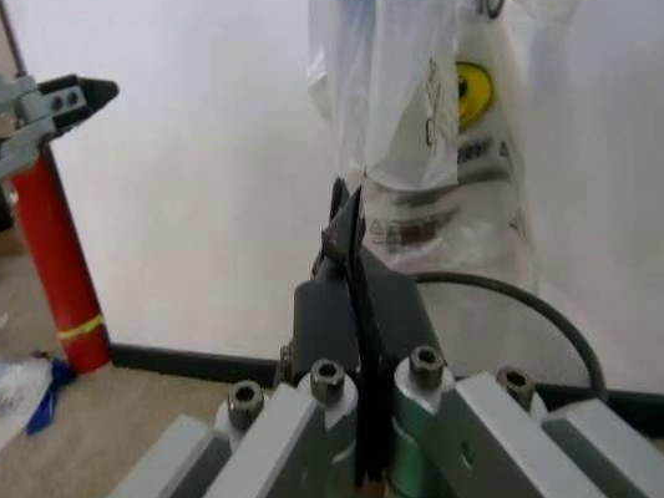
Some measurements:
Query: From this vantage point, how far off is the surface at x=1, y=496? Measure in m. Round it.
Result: 0.66 m.
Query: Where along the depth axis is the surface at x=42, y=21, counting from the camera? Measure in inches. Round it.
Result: Depth: 29 in.
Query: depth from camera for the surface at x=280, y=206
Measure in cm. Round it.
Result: Approximately 66 cm.
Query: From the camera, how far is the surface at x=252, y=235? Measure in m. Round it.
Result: 0.69 m, roughly.
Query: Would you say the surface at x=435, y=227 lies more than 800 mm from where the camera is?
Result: no
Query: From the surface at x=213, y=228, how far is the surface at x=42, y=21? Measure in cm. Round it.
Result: Best guess: 45 cm.
